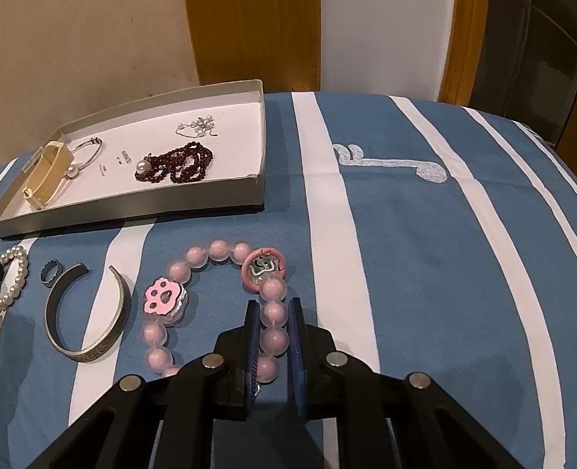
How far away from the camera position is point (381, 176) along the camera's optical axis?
0.652ft

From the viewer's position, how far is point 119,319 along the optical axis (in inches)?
4.65

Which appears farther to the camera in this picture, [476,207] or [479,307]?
[476,207]

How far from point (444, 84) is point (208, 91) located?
13.64 inches

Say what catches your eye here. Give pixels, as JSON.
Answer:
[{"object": "pink bracelet", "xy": [218, 307]}]

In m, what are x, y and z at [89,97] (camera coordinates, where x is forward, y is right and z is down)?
(0.301, -0.311, -0.222)

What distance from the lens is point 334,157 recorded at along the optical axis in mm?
214

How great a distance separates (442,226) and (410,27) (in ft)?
0.989

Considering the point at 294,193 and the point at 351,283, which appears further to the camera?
the point at 294,193

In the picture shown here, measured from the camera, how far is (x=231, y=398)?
6.1 cm

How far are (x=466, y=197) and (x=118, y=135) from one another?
37.0 cm

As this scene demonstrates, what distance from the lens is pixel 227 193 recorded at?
0.159 meters

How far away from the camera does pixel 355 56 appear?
1.002 ft

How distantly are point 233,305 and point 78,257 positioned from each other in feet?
0.412

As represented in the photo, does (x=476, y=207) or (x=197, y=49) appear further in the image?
(x=197, y=49)

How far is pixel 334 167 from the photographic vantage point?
0.669 feet

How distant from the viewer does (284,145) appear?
22.7 centimetres

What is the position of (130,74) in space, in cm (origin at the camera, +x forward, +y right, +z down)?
(29.4, -22.4, -23.6)
